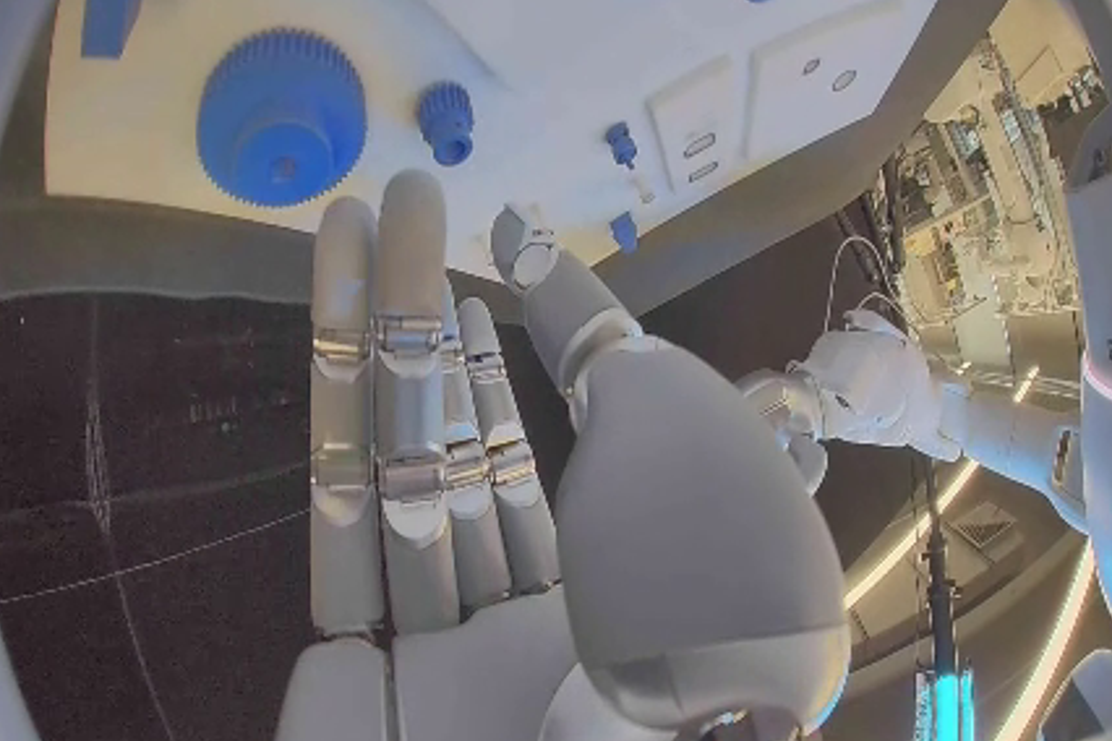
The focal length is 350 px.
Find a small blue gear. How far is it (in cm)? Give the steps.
Position in the image: (447, 118)
Opposite edges: (445, 82), (445, 165)
Apparent span = 165 − 82 = 83 px
Physical span ≈ 2.8 cm
Distance from the camera = focal length × physical span ÷ apparent span = 350 × 2.8 ÷ 83 = 11.8 cm
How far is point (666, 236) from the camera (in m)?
0.37
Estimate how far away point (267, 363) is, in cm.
57.7
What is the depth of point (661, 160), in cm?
22.7
